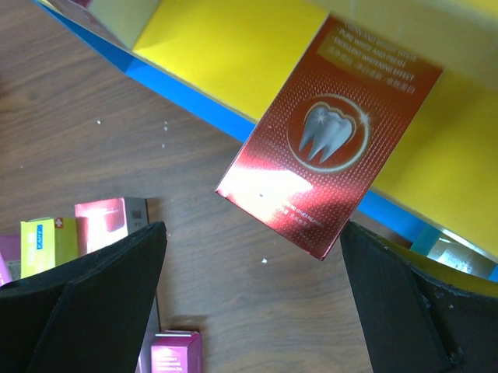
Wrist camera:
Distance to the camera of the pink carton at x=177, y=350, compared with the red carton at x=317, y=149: farther.
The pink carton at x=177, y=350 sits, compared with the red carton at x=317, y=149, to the left in the photo.
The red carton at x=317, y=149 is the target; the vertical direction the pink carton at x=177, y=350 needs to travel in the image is up.
